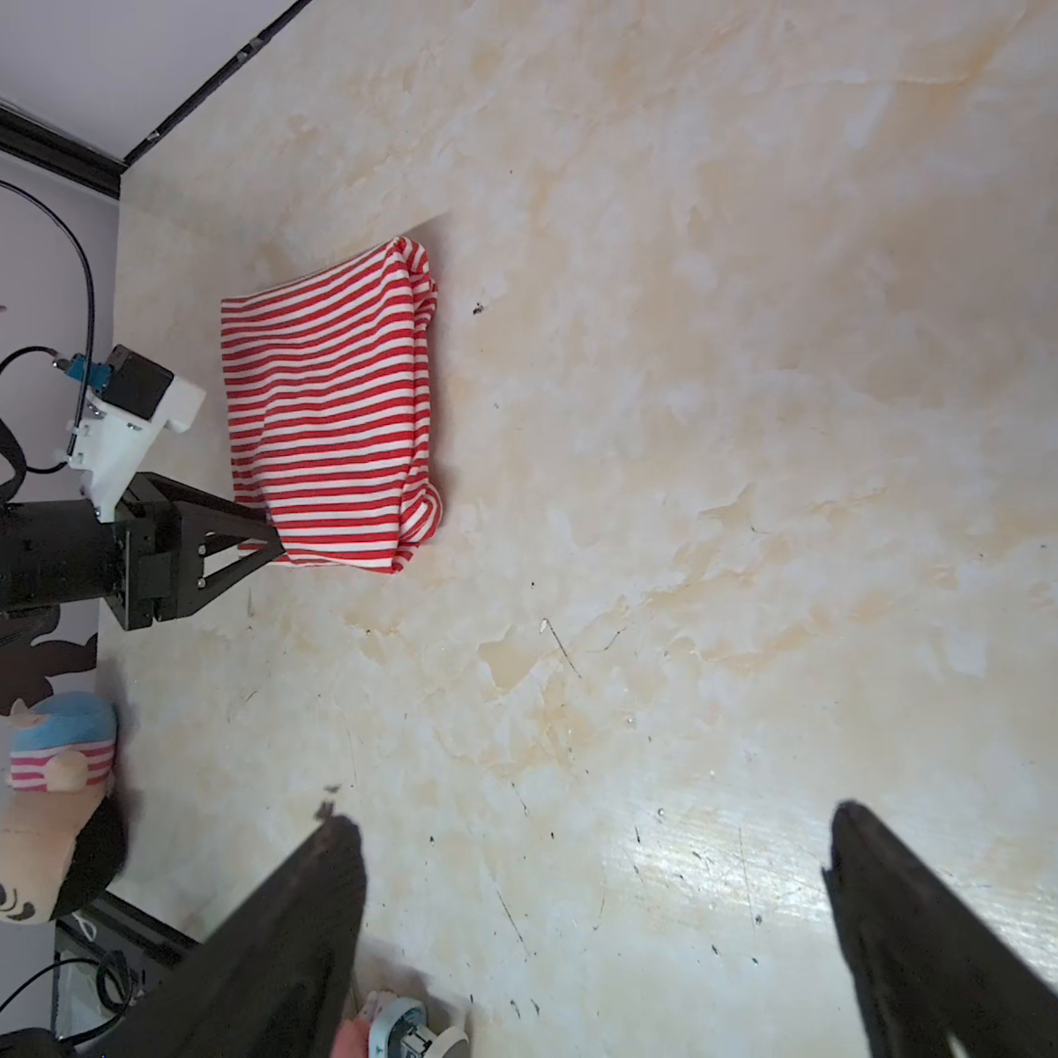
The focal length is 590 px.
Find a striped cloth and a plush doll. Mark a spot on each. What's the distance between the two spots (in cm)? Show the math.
Striped cloth: pixel (327, 350), depth ≈ 39.8 cm
Plush doll: pixel (50, 846), depth ≈ 48.8 cm
Offset in the image plane ≈ 45.0 cm
Depth offset = 48.8 - 39.8 = 9.0 cm
Straight-line distance = √(offset in the image plane² + depth offset²) = √(45.0² + 9.0²) = 45.9 cm
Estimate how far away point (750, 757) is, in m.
0.25
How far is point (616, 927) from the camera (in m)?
0.28
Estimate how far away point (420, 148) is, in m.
0.40
